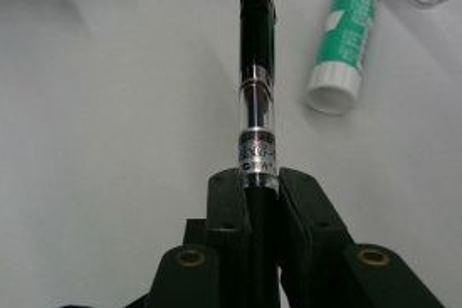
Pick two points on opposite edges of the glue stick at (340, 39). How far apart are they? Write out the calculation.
Actual size ≈ 2.1 cm
Edges: (323, 36), (364, 45)
Apparent size = sqrt((364 - 323)^2 + (45 - 36)^2) = 42 px
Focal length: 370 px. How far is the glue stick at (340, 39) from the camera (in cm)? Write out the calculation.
Depth = focal length * actual size / apparent size = 370 * 2.1 / 42 = 18.5 cm
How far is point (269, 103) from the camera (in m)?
0.100
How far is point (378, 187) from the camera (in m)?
0.180
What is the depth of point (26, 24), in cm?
23.4
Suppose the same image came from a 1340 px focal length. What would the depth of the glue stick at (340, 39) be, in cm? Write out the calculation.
Depth = focal length * actual size / apparent size = 1340 * 2.1 / 42 = 67.0 cm
